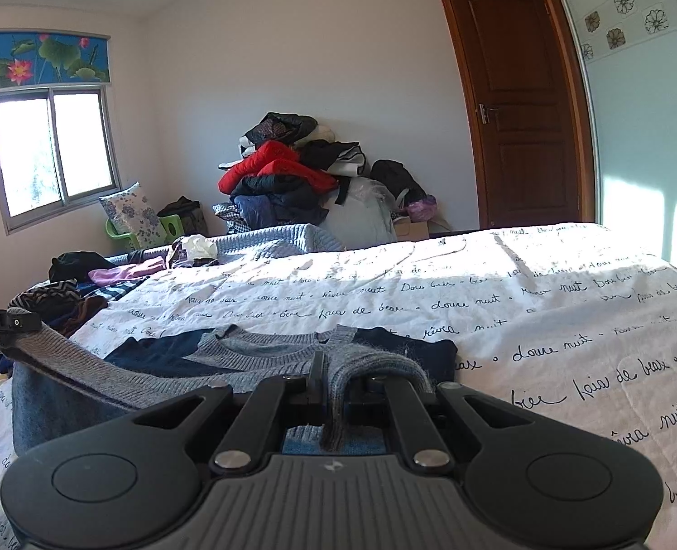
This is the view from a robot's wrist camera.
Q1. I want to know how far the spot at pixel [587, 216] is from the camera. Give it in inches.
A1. 46.9 in

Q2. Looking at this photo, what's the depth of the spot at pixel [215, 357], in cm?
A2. 39.3 cm

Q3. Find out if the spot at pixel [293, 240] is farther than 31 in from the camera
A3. Yep

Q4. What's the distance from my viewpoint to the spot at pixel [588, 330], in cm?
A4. 29.1 cm

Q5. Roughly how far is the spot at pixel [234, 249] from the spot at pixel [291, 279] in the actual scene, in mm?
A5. 599 mm

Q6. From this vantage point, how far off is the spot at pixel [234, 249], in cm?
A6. 115.5 cm

